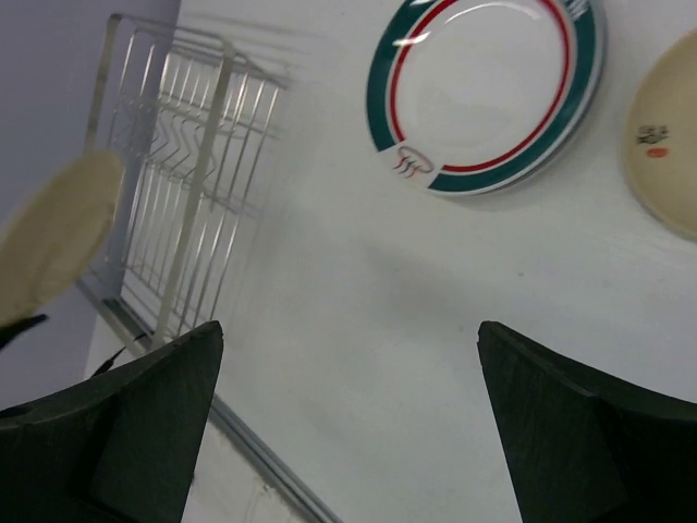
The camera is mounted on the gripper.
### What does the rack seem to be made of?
White coated metal wire

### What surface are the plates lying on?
They are lying on a plain white surface, like a tabletop.

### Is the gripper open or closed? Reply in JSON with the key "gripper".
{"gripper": "open"}

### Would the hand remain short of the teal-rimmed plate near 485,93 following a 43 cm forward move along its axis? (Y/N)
N

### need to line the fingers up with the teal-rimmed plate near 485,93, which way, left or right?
right

